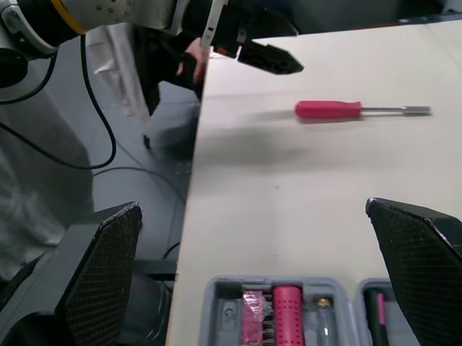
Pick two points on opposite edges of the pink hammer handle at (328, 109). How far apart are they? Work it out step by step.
True size ≈ 8.5 cm
Endpoints: (295, 109), (360, 109)
Apparent size = 360 − 295 = 65 px
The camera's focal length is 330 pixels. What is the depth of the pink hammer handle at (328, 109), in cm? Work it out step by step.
Distance from the camera = focal length × true size / apparent size = 330 × 8.5 / 65 = 43.2 cm
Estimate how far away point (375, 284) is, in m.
0.28
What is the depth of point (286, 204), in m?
0.37
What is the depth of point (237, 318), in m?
0.28
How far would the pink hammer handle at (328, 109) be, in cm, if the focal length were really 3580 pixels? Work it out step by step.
Distance from the camera = focal length × true size / apparent size = 3580 × 8.5 / 65 = 468.2 cm
